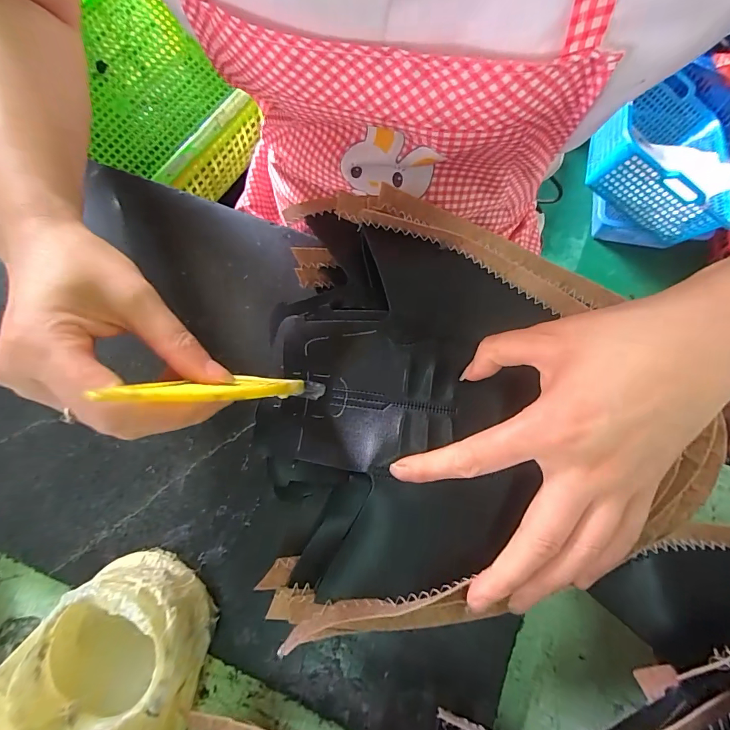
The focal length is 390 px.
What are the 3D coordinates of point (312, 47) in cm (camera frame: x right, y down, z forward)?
(-2.5, -15.3, 18.9)

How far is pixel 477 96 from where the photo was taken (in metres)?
0.192

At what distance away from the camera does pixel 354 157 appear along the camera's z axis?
0.288 m

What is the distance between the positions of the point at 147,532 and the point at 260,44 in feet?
0.973

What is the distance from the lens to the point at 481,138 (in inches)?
8.75

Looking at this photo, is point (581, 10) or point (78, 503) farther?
point (78, 503)

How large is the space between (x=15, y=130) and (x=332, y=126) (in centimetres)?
18.9

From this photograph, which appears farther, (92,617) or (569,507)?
(92,617)

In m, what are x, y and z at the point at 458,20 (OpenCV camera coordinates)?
(0.040, -0.147, 0.167)

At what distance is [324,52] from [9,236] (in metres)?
0.181

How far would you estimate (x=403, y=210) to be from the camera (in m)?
0.249

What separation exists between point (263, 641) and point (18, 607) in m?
0.180

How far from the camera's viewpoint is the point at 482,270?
0.852 ft

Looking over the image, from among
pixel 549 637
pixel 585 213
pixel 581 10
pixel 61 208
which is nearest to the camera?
pixel 581 10

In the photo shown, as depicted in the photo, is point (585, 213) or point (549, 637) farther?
point (585, 213)

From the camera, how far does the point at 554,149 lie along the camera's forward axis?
268mm

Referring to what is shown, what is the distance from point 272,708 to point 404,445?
195mm

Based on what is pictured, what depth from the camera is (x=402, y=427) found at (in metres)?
0.235

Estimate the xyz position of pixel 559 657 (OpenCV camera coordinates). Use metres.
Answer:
(0.128, 0.193, 0.258)

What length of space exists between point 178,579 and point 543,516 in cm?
21.0

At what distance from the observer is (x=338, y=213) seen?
248mm

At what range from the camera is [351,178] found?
0.304 metres

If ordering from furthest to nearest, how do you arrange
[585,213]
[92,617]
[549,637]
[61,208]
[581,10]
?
[585,213]
[549,637]
[92,617]
[61,208]
[581,10]
